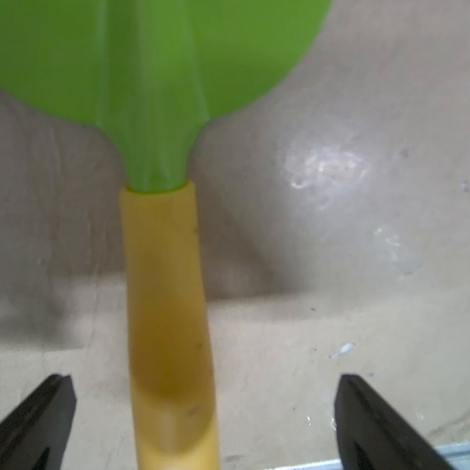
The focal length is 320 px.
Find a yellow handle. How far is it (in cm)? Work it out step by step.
Location: (178, 419)
Edge pixels: (129, 349), (210, 343)
Apparent size = √((210 - 129)² + (349 - 343)²) = 81 px
Real size ≈ 1.9 cm
Distance = focal length · real size / apparent size = 320 · 1.9 / 81 = 7.5 cm
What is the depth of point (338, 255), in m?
0.094
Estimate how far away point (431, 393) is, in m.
0.139
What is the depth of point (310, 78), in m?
0.069
